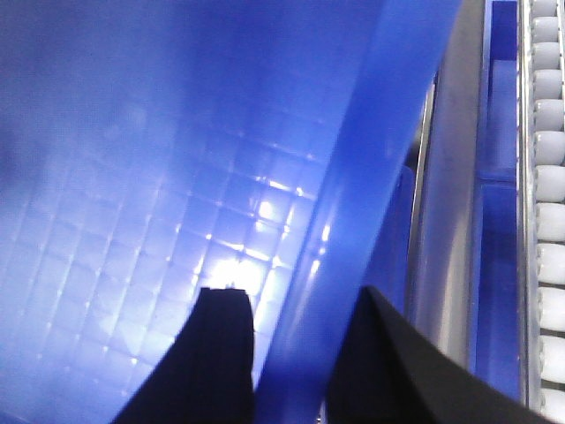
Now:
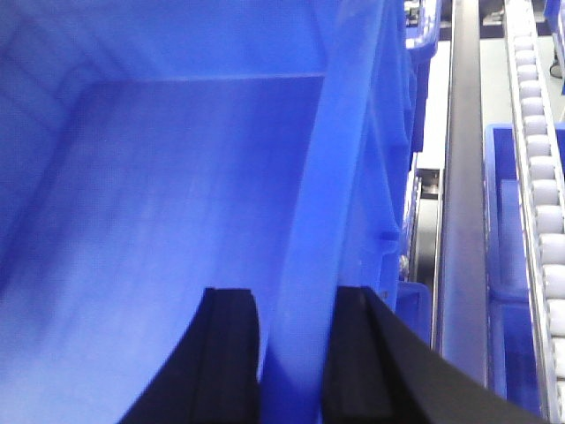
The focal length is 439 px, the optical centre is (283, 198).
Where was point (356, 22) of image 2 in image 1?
out of view
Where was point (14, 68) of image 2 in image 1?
out of view
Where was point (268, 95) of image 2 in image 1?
out of view
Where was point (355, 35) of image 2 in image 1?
out of view
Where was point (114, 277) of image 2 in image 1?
[83, 138]
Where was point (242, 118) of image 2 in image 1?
out of view
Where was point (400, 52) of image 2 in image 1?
out of view
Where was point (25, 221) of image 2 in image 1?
out of view
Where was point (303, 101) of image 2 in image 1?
out of view
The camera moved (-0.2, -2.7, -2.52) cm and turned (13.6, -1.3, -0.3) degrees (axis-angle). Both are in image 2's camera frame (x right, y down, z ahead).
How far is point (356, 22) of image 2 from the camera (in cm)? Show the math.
Same point in image 1: out of view, so can't triangulate
Depth by eye ≈ 16.9 cm
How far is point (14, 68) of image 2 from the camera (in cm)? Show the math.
Same point in image 1: out of view, so can't triangulate
Depth by eye ≈ 34.8 cm
